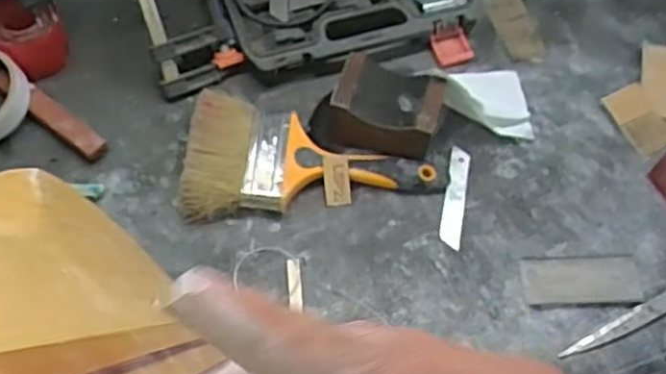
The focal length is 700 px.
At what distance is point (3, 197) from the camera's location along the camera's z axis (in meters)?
0.35

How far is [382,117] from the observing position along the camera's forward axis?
0.62 meters

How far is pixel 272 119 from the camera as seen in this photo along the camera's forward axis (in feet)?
2.07

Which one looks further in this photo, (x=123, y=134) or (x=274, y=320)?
(x=123, y=134)

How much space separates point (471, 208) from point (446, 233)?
0.113ft

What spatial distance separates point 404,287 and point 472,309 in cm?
6.0

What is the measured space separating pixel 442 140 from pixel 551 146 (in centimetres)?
10.4

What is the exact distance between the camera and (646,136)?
0.68 m

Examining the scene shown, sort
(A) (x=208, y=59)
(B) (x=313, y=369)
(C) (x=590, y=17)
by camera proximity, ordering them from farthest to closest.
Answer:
1. (C) (x=590, y=17)
2. (A) (x=208, y=59)
3. (B) (x=313, y=369)

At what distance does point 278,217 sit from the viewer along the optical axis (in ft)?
2.01

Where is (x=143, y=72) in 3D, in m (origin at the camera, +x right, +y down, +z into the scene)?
(-0.182, -0.110, 0.673)

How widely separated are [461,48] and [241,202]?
0.28m

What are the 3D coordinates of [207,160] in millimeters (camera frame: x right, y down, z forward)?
(-108, -23, 601)

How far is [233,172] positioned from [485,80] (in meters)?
0.27

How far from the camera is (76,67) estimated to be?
0.67 metres

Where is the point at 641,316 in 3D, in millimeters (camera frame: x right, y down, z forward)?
(256, 108, 582)

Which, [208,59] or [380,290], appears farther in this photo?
[208,59]

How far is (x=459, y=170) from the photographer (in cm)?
64.7

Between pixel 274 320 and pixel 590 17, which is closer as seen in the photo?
pixel 274 320

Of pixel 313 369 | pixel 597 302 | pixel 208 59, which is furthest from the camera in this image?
pixel 208 59

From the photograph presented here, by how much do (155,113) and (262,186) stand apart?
14.1cm

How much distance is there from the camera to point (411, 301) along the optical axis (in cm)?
58.6

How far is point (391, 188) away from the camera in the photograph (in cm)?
63.2
